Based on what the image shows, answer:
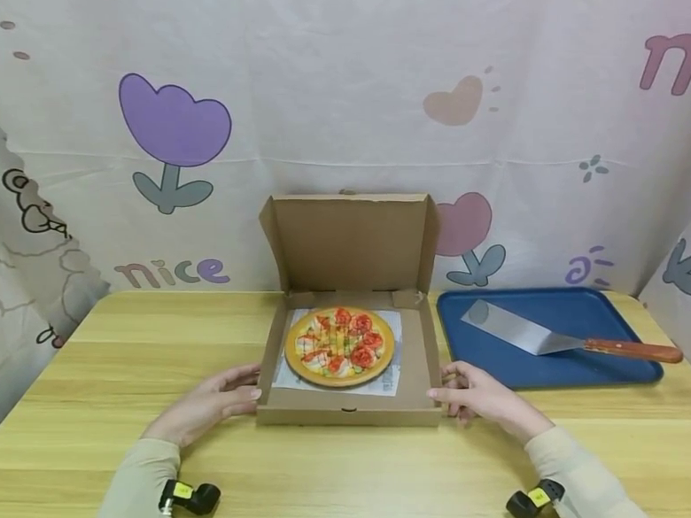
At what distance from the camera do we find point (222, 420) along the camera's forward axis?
560 mm

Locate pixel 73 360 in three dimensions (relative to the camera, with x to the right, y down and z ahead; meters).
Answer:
(-0.423, 0.175, 0.653)

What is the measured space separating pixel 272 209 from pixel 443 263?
320 millimetres

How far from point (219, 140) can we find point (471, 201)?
389 mm

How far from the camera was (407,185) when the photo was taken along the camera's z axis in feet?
1.996

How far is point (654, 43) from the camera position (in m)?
0.480

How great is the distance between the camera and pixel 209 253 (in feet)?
2.361

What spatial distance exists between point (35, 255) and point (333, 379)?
0.529 meters

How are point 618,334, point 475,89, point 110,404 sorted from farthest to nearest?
point 618,334, point 110,404, point 475,89

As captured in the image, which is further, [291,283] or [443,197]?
[291,283]

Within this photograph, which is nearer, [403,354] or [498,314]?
[403,354]

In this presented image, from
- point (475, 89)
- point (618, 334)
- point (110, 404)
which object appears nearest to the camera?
point (475, 89)

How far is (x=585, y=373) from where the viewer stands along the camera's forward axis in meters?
0.621

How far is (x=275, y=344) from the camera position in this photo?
638 millimetres

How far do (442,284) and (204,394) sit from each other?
45.1cm

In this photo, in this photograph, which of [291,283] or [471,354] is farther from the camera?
[291,283]

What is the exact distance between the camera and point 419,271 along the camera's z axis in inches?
28.43

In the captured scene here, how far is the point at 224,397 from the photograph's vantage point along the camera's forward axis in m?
0.533

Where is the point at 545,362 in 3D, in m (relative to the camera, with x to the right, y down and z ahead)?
(0.312, 0.180, 0.635)

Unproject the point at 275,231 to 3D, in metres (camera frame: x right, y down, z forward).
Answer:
(-0.110, -0.049, 0.653)

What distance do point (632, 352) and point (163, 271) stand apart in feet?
2.503

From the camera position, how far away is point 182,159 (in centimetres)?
58.7

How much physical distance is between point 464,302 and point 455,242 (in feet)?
0.429
